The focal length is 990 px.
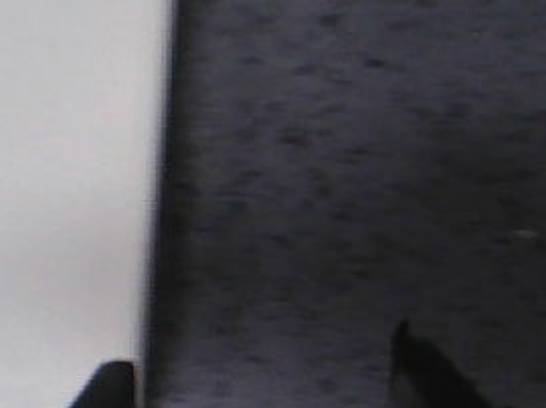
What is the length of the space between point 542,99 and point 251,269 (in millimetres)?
75

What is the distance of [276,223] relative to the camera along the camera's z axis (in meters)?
0.222

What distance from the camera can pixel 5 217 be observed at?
0.728 feet

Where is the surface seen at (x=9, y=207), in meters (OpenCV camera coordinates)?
(-0.059, 0.001, 0.222)

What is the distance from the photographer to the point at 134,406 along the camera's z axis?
9.9 cm

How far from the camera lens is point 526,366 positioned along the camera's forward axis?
220 mm

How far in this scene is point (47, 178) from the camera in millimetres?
222

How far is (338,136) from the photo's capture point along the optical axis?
22.2 cm

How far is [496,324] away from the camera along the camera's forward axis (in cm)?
22.1

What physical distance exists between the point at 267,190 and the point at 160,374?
0.154 ft

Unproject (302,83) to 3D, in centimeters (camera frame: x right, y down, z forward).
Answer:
(0.7, -2.7, 22.3)

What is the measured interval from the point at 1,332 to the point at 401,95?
10.3 centimetres

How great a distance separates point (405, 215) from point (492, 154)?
0.023 m

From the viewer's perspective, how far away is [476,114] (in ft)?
0.728

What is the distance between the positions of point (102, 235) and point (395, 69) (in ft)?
0.247

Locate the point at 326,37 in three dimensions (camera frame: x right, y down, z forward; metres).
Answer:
(0.012, -0.038, 0.223)

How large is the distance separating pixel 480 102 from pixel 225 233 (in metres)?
0.064

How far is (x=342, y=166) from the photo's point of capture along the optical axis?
8.74 inches
